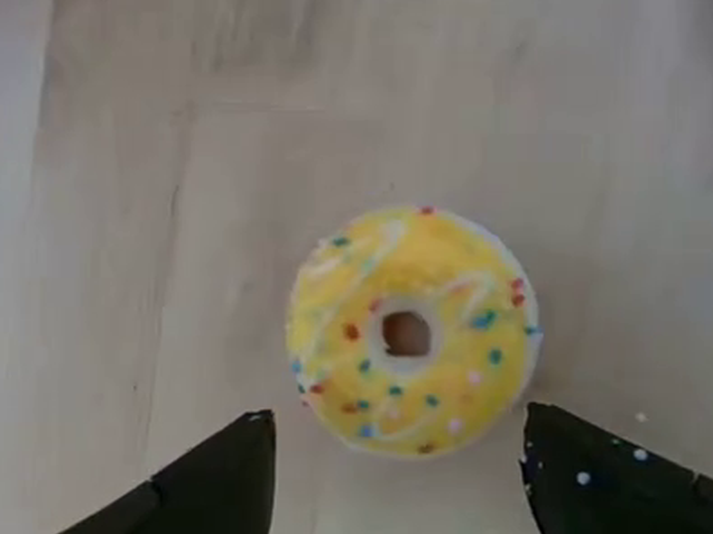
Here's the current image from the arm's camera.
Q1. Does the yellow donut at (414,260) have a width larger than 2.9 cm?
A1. Yes.

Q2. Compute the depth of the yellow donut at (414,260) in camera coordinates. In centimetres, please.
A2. 10.7

